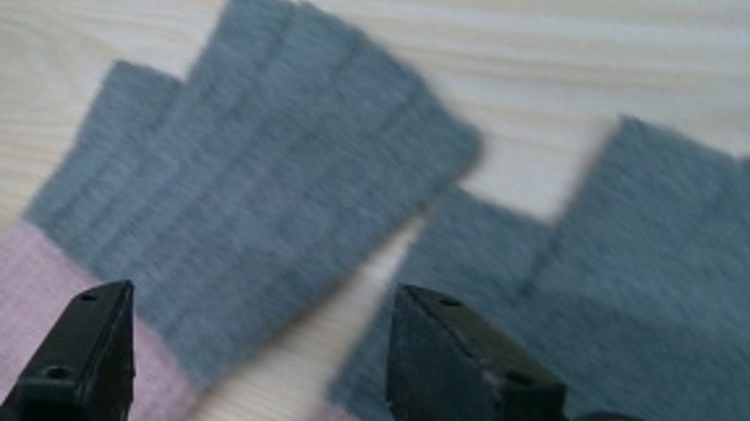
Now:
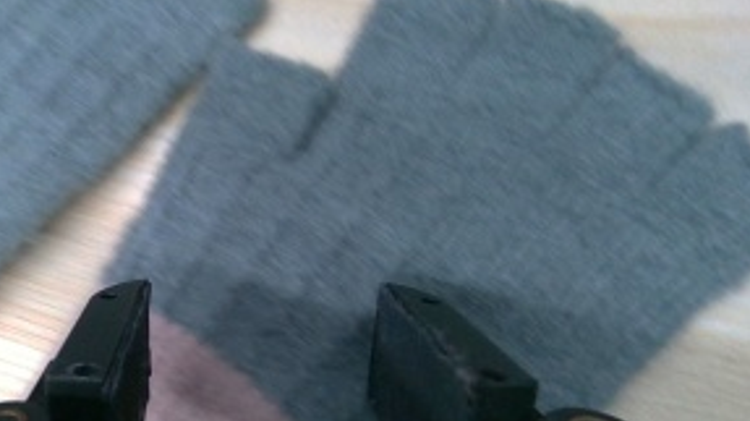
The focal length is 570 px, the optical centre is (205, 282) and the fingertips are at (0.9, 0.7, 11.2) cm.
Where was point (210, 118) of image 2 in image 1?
[432, 257]
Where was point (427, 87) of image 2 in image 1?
[654, 246]
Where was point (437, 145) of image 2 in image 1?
[665, 304]
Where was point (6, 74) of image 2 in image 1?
[239, 200]
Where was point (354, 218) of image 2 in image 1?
[583, 369]
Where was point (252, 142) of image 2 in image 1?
[475, 284]
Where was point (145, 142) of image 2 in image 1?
[364, 270]
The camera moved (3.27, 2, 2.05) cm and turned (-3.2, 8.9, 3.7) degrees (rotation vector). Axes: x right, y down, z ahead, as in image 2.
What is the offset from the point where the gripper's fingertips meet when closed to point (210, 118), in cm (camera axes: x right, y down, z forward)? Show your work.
In image 1: (432, 257)
Lens distortion: small
With the camera's turn undone = (432, 257) rotated by (3.2, -8.9, -3.7) degrees = (333, 216)
Shift in x = 333 − 210 = 123 px
Pixels from centre = 333 − 205 = 128 px
Depth = (focal length × move right − pixels from centre × move ahead) / shift = (570 × 3.27 − 128 × 2.05) / 123 = (1863.9 − 262.4) / 123 = 1601.5 / 123 = 13.0 cm
Right of the camera = (x − centre x) × depth / focal length = (210 − 205) × 13.0 / 570 = 0.1 cm
Down from the camera = (y − centre y) × depth / focal length = (118 − 282) × 13.0 / 570 = -3.7 cm
From the fingertips = (right, down, depth) − fingertips = (0.1, -3.7, 13.0) − (0.9, 0.7, 11.2) = (-0.8, -4.4, 1.8) cm
Would closing now pinch that exact spot? no
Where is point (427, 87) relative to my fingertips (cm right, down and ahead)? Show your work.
In image 1: (654, 246)
Lens distortion: small
With the camera's turn undone = (654, 246) rotated by (3.2, -8.9, -3.7) degrees = (524, 195)
Shift in y = 195 − 87 = 108 px
Pixels from centre = 195 − 282 = -87 px
Depth = (focal length × move down − pixels from centre × move ahead) / shift = (570 × 2 − (-87) × 2.05) / 108 = (1140 − (-178.35)) / 108 = 1318.35 / 108 = 12.2 cm
Right of the camera = (x − centre x) × depth / focal length = (427 − 205) × 12.2 / 570 = 4.8 cm
Down from the camera = (y − centre y) × depth / focal length = (87 − 282) × 12.2 / 570 = -4.2 cm
From the fingertips = (right, down, depth) − fingertips = (4.8, -4.2, 12.2) − (0.9, 0.7, 11.2) = (3.9, -4.9, 1.0) cm
Would closing now pinch that exact spot? no
